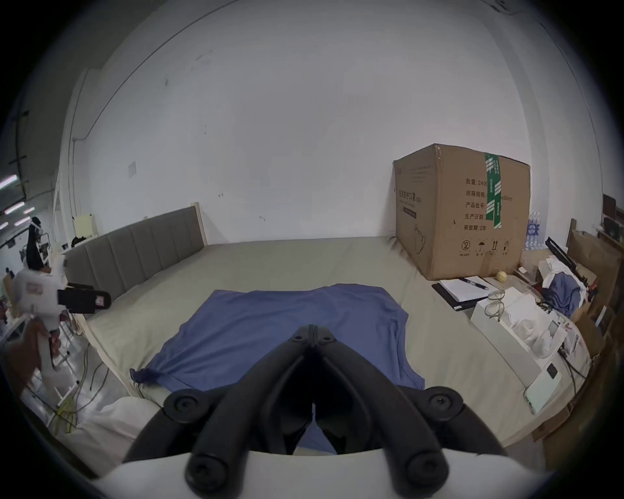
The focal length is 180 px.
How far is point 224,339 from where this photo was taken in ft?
1.401

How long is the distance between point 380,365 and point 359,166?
1089 mm

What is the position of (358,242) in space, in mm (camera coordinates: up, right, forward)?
(47, 289, 1107)

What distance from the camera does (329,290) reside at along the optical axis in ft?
1.938

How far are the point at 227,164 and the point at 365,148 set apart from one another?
979mm

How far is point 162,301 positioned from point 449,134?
6.163ft

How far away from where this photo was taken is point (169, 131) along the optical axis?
114.3 cm

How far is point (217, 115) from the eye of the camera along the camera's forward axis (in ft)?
3.490

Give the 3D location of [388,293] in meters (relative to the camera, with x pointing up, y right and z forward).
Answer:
(-0.143, 0.250, 0.559)

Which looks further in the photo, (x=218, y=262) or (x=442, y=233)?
(x=218, y=262)

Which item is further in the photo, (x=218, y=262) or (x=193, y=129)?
(x=193, y=129)

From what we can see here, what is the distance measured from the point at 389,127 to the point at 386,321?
113.2 cm

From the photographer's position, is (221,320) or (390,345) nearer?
(390,345)

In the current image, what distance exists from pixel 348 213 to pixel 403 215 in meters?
0.371

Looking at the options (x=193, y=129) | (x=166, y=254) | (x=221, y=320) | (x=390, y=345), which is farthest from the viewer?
(x=193, y=129)

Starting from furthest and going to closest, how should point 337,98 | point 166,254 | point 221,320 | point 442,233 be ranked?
point 166,254, point 337,98, point 442,233, point 221,320

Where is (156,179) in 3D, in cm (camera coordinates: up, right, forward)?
(70.7, -155.5, 132.6)

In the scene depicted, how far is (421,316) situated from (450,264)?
0.286 meters

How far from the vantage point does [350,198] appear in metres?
1.152

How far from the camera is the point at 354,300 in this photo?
532 mm

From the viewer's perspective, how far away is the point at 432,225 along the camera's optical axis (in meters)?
0.575

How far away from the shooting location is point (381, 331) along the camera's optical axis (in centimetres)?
40.9

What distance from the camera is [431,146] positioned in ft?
1.557
